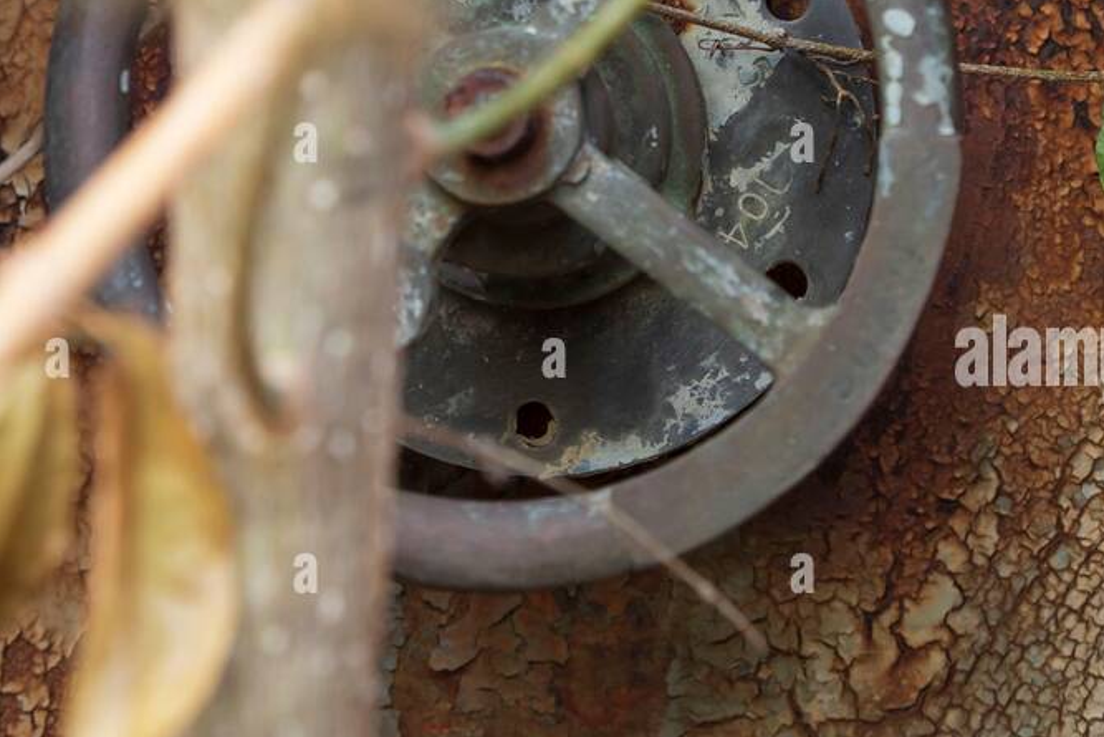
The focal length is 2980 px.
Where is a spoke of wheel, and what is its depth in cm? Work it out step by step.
Location: (687, 260)
Edge pixels: (570, 171), (805, 348)
Size in pixels = sqrt((805 - 570)**2 + (348 - 171)**2) = 294 px
True size ~ 6.7 cm
Depth = focal length * true size / size in pixels = 2980 * 6.7 / 294 = 67.9 cm
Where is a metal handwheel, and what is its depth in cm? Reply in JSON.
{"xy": [641, 176], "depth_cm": 77.1}
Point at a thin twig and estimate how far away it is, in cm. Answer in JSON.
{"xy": [823, 48], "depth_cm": 77.9}
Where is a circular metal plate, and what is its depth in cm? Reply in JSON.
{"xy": [735, 184], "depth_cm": 79.2}
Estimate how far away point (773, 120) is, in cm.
79.7
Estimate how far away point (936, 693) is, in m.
0.80
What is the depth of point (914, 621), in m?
0.80
